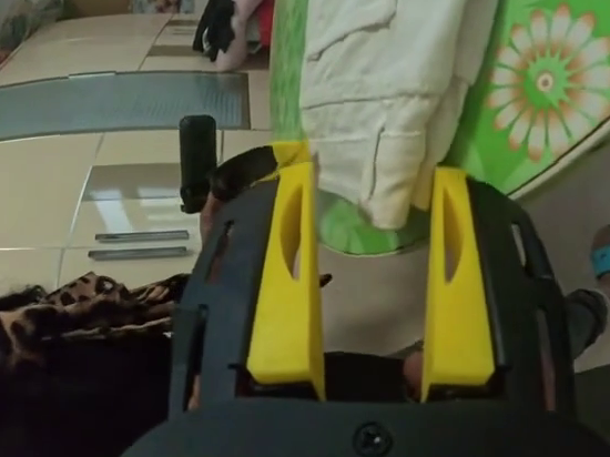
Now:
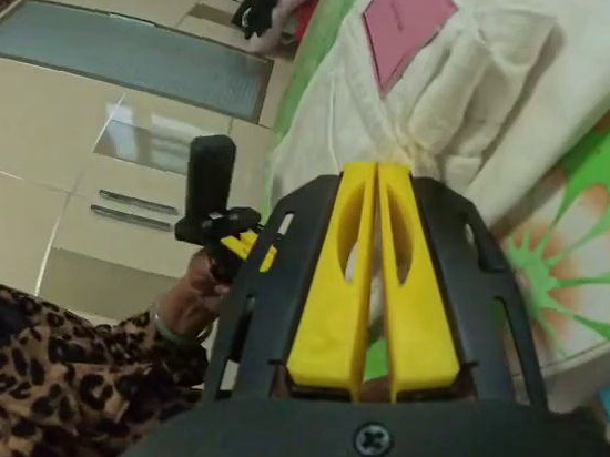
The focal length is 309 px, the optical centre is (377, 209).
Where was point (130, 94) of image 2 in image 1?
[108, 138]
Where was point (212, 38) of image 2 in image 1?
[177, 69]
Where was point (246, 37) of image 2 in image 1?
[212, 59]
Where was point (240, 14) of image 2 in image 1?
[199, 39]
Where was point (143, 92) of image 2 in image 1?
[121, 132]
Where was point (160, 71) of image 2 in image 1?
[133, 110]
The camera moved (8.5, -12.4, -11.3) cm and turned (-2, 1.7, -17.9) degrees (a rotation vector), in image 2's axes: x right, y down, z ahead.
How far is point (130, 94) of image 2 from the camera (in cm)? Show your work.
In image 1: (108, 138)
Lens distortion: too large to triangulate
Estimated depth ≈ 89.6 cm
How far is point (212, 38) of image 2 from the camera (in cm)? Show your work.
In image 1: (177, 69)
Lens distortion: too large to triangulate
Estimated depth ≈ 125.1 cm
